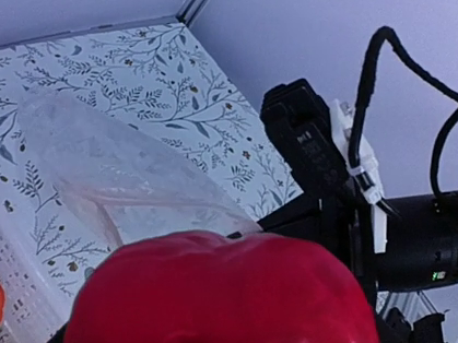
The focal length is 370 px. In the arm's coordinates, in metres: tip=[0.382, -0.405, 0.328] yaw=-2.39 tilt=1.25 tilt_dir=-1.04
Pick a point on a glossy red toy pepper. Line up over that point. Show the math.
Glossy red toy pepper: pixel (222, 317)
Spot straight below the gripper: (225, 314)
Gap right in the image ≈ -0.021 m
Gap up in the image ≈ -0.009 m
Image right, in the arm's axes = (cos(yaw), sin(yaw)) = (cos(-2.39), sin(-2.39)) = (-0.731, -0.683)
Image up, in the arm's axes = (-sin(yaw), cos(yaw)) = (0.683, -0.731)
Move = gap right * image right + gap up * image up = -0.021 * (-0.731, -0.683) + (-0.009) * (0.683, -0.731) = (0.009, 0.021) m
New position = tip + move = (0.382, -0.405) + (0.009, 0.021) = (0.391, -0.384) m
Length of the move = sqrt(0.009^2 + 0.021^2) = 0.023 m
Already lined up (within 0.02 m)? 0.023 >= 0.02, so no
